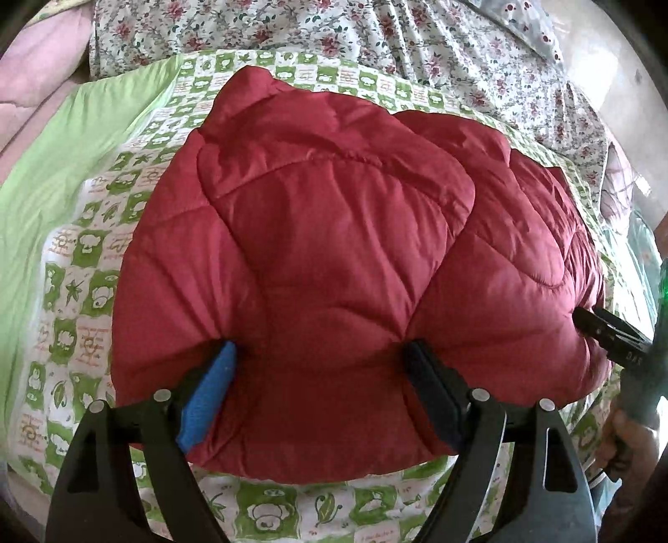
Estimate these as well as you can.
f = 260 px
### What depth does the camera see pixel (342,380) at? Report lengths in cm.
9.8

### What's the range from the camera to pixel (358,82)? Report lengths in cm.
39.0

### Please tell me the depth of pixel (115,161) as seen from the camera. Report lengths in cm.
23.3

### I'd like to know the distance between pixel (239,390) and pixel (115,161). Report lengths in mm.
337

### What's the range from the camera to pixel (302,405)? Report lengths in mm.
94

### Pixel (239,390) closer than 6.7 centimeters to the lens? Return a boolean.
False

